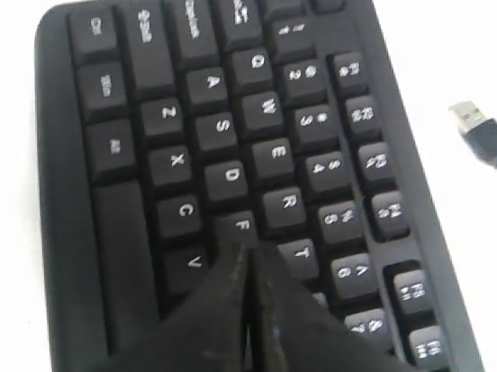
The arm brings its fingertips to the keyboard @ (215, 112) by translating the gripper 0.012 metres left, 0.036 metres up and 0.068 metres forward.
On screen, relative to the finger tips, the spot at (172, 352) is lower.
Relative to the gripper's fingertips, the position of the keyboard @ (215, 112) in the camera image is higher.
